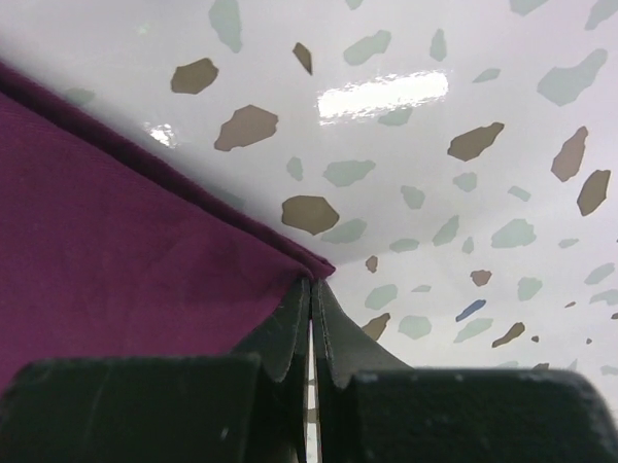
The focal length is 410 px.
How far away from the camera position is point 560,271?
17.9cm

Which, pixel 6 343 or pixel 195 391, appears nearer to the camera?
pixel 195 391

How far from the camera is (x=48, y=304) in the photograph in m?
0.148

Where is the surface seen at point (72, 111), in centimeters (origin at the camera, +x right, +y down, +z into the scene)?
(-6.6, -3.4, 11.4)

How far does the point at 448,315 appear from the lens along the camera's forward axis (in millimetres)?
185

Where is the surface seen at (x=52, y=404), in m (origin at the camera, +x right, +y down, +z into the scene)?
(-0.020, 0.014, 0.031)

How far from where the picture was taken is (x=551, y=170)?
14.8 centimetres

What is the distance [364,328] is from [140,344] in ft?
0.313

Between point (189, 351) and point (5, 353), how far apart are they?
0.229ft

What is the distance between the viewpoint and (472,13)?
114 mm

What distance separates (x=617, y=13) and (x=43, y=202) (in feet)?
0.601

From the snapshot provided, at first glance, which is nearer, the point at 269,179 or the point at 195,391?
the point at 195,391

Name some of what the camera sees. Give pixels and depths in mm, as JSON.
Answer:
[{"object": "cloth wrap", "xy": [102, 246], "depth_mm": 138}]

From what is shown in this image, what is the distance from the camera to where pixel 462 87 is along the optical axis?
4.96 inches

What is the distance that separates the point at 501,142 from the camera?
139mm

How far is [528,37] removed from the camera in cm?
12.0

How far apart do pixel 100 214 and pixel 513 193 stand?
0.146m

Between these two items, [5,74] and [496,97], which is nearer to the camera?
[5,74]
